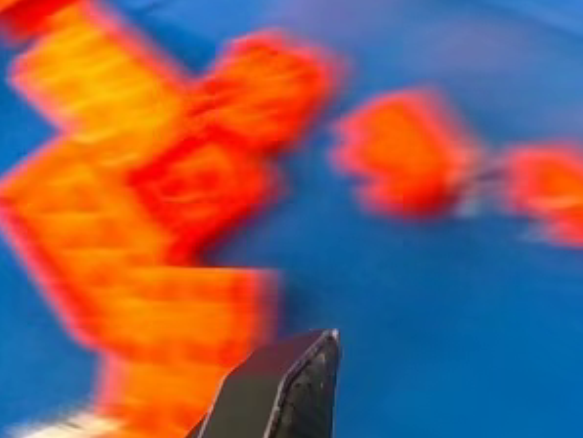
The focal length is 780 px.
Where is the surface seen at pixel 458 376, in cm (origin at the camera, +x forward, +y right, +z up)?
(17.3, 3.9, -3.6)

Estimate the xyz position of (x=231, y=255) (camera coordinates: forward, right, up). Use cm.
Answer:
(20.4, -1.5, -1.0)

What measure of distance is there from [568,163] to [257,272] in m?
0.081

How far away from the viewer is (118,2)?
9.98 inches

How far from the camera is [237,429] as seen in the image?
0.236 feet

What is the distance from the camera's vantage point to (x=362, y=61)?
0.704ft

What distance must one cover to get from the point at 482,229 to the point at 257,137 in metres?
0.066

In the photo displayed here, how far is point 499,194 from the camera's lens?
0.188m

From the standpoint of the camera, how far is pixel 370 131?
201mm

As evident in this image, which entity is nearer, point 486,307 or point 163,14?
point 486,307

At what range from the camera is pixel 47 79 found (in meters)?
0.236

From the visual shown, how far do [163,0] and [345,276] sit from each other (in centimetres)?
11.0

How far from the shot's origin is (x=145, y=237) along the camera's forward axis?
20.2cm

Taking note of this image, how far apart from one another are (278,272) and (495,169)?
61 millimetres

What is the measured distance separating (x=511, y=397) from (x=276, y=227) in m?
0.075

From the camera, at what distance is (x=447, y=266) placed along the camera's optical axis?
18.6cm

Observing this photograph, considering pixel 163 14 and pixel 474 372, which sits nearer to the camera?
pixel 474 372

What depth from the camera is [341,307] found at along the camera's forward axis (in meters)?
0.189

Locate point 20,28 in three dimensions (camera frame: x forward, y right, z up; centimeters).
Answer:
(26.2, -8.4, 5.9)

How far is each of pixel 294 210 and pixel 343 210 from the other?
1.3 cm
